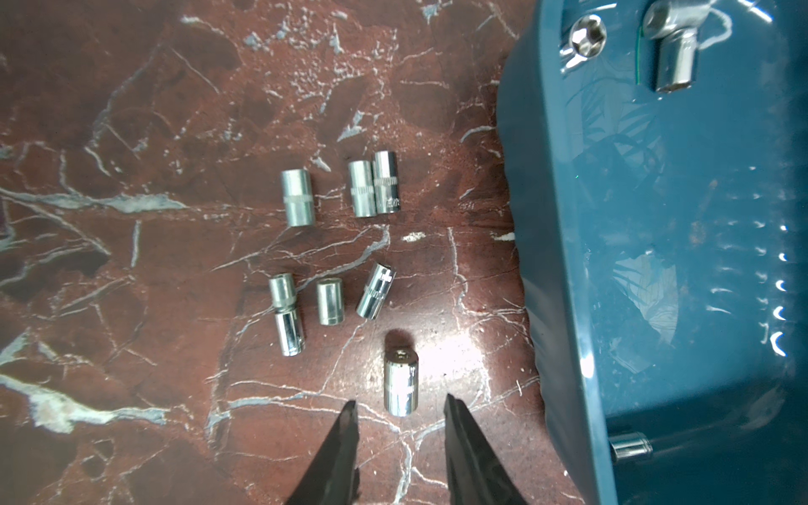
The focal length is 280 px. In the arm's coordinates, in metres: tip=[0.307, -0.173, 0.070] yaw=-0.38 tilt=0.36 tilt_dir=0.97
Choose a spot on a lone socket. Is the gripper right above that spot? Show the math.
Lone socket: pixel (400, 376)
Going straight down, the gripper lands at: (395, 344)
Offset right in the image ≈ 0.001 m
Offset up in the image ≈ -0.010 m
Image right, in the arm's axes = (cos(yaw), sin(yaw)) = (cos(-0.38), sin(-0.38)) = (0.929, -0.371)
Image up, in the arm's axes = (-sin(yaw), cos(yaw)) = (0.371, 0.929)
Move = offset right · image right + offset up · image up = 0.001 · (0.929, -0.371) + (-0.010) · (0.371, 0.929) = (-0.003, -0.010) m
Target = tip + move = (0.307, -0.173) + (-0.003, -0.010) = (0.304, -0.183) m
Length of the move = √((-0.003)² + (-0.010)²) = 0.010 m
Lined up (within 0.02 m)? 0.010 < 0.02, so yes
